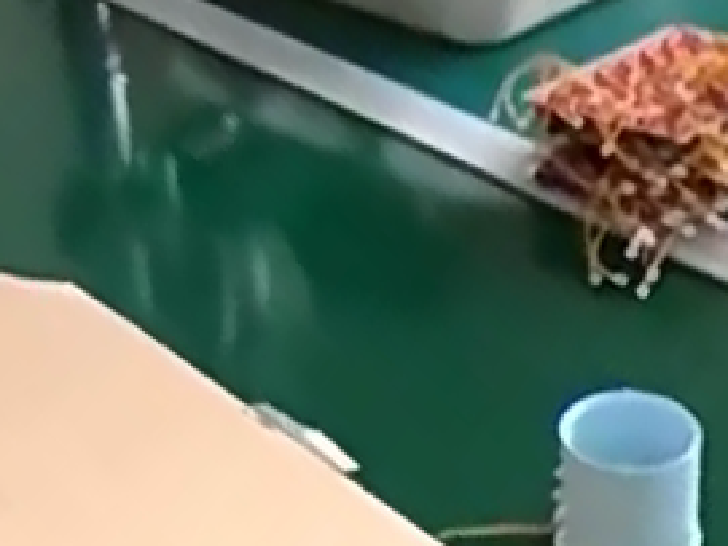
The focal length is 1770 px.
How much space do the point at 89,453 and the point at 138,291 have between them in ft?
3.050

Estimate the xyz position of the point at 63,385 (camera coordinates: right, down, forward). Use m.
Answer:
(-0.125, 0.047, 0.730)

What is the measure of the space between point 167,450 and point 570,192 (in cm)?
29.6

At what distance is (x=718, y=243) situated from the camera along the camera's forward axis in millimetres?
897

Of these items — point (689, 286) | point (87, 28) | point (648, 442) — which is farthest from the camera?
point (87, 28)

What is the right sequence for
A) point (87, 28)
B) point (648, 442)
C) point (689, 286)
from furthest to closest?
1. point (87, 28)
2. point (689, 286)
3. point (648, 442)

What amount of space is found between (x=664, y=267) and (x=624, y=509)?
0.232 m

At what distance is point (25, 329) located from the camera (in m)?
0.693

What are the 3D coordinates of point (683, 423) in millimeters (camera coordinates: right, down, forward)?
(121, 57, 683)

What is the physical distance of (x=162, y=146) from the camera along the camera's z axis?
161.6cm

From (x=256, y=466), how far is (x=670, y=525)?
211mm

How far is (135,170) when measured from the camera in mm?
1607

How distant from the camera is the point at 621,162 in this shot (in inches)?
36.00

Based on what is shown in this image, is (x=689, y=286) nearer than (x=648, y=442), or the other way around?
(x=648, y=442)

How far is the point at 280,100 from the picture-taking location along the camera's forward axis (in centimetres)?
139.8

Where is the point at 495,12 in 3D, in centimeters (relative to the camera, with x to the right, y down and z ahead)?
(8.6, -17.2, 117.9)

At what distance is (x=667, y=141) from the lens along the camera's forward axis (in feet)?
2.987

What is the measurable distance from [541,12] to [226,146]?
55.3 centimetres

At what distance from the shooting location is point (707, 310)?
35.09 inches

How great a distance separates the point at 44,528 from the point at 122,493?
0.130 ft

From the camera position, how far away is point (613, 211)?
91.9 centimetres
